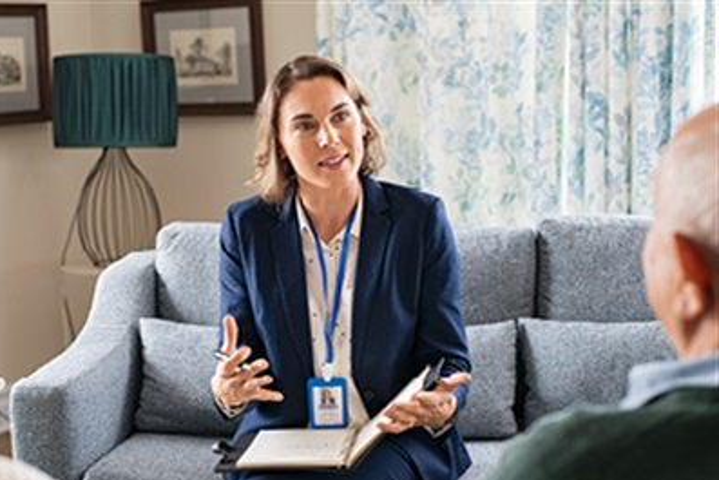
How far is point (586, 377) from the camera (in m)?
3.355
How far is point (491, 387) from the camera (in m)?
3.393
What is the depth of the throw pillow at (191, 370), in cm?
357.6
